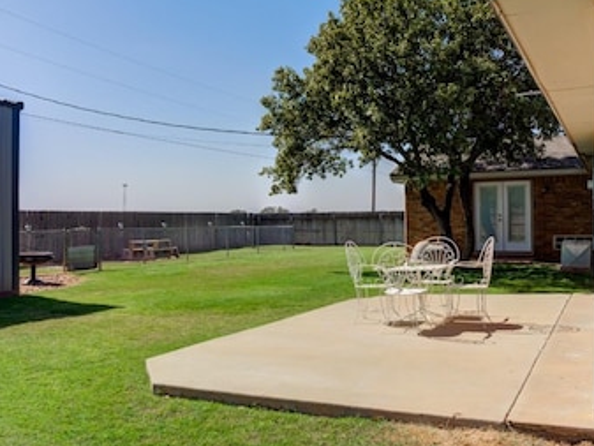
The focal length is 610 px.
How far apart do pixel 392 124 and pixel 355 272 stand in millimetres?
7653

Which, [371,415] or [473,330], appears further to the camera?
[473,330]

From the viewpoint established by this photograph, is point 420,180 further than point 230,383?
Yes

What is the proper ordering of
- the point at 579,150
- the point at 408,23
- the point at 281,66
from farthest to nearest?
the point at 281,66
the point at 408,23
the point at 579,150

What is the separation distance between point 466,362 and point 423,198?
1123 centimetres

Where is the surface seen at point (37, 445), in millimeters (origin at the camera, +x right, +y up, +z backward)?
(-1488, -1271, -3509)

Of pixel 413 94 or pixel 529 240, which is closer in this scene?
pixel 413 94

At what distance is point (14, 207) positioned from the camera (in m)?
11.8

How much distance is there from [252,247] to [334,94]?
14.1 meters

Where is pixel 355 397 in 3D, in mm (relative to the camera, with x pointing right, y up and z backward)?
(385, -1161, -4137)

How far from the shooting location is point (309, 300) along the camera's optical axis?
32.1 ft

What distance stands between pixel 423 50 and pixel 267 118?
490cm

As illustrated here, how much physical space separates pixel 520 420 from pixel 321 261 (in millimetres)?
14794

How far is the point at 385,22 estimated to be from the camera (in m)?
14.5

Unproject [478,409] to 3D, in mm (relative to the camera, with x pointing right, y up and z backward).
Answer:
(1102, -1133, -3799)

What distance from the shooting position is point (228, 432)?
3.70 metres

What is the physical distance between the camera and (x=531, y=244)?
1696cm

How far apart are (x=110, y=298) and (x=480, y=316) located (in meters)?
6.42

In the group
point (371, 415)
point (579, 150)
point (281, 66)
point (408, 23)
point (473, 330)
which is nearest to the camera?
point (371, 415)

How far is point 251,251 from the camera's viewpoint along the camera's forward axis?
25.2 metres

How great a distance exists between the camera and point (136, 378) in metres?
4.98

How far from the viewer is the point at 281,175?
17.0 meters

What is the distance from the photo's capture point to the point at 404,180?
15781mm
